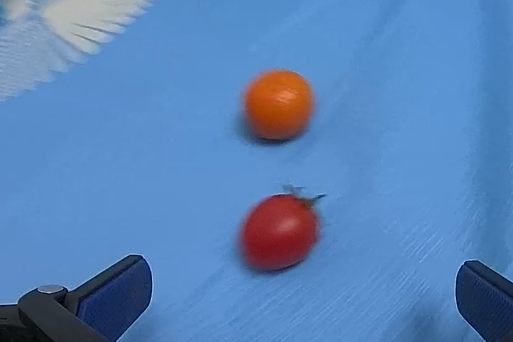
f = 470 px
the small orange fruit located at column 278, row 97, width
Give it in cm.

3.5 cm

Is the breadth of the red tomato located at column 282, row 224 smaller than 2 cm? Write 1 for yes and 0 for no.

0

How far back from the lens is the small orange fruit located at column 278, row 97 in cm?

23.8 cm

